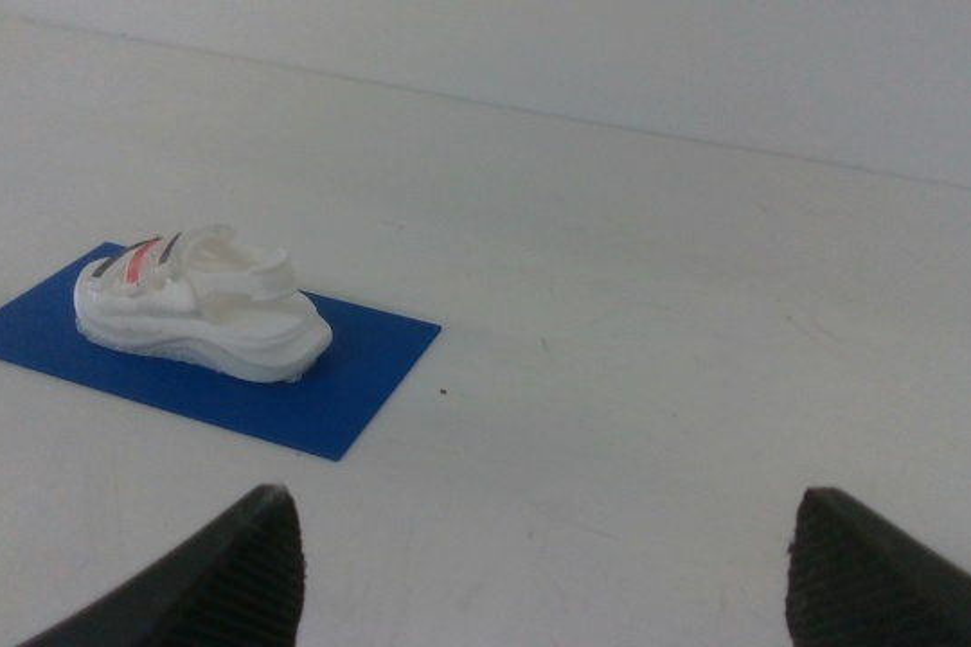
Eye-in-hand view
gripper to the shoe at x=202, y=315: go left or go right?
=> Left.
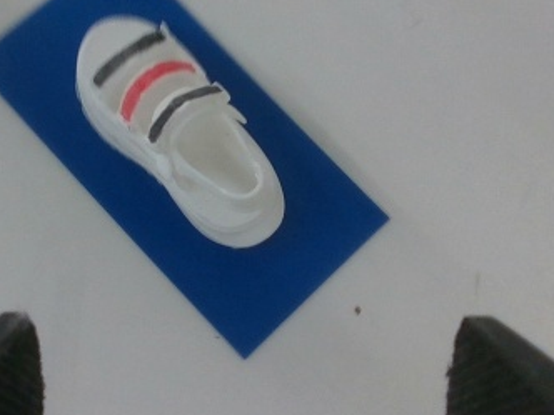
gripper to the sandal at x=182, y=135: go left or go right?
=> Left.
